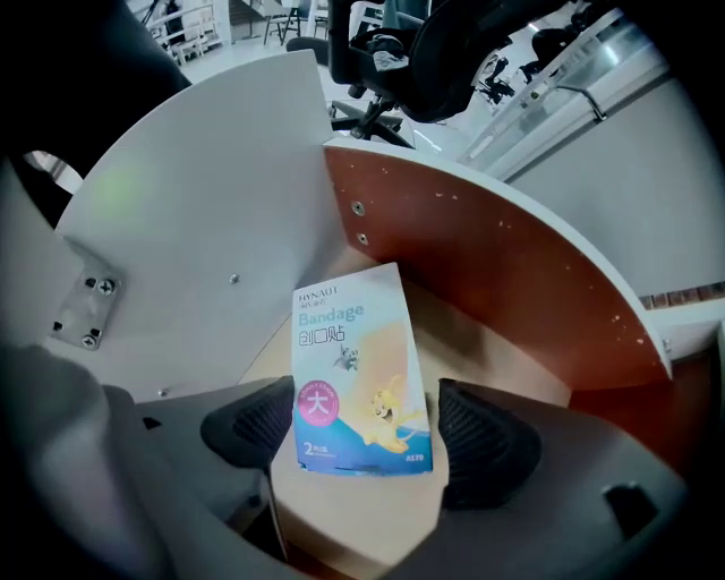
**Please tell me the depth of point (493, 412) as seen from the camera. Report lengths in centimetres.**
Looks like 4.7 centimetres.

